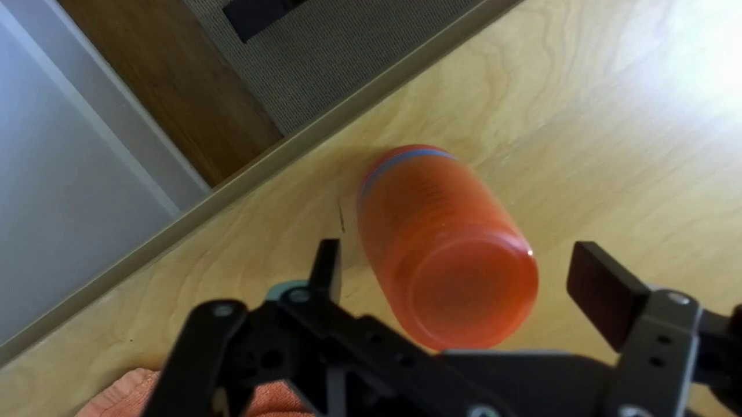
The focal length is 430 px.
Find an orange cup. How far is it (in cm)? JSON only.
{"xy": [449, 253], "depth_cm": 15.6}
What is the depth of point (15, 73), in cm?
69.9
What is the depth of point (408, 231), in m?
0.166
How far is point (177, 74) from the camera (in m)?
0.984
